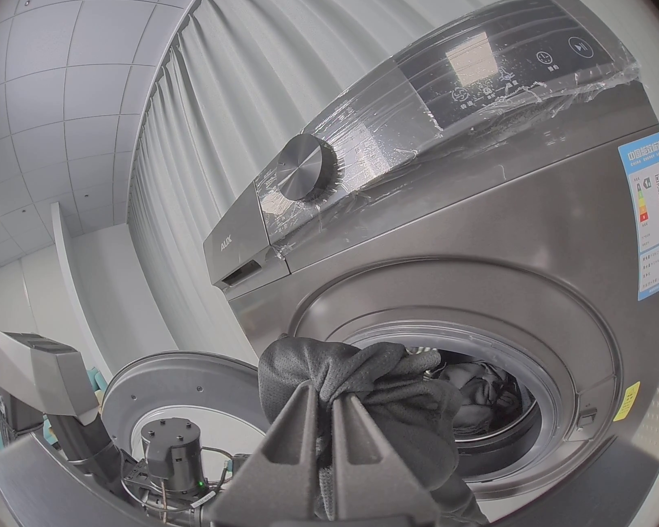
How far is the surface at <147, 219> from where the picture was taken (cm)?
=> 215.6 centimetres from the camera.
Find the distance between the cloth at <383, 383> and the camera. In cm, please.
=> Approximately 8.6 centimetres.
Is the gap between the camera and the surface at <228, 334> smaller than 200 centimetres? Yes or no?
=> yes
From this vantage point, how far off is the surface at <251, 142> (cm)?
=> 86.9 centimetres, roughly.
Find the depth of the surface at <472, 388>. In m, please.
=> Close to 0.355 metres.
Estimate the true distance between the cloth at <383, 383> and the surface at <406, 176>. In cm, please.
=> Approximately 13.1 centimetres.
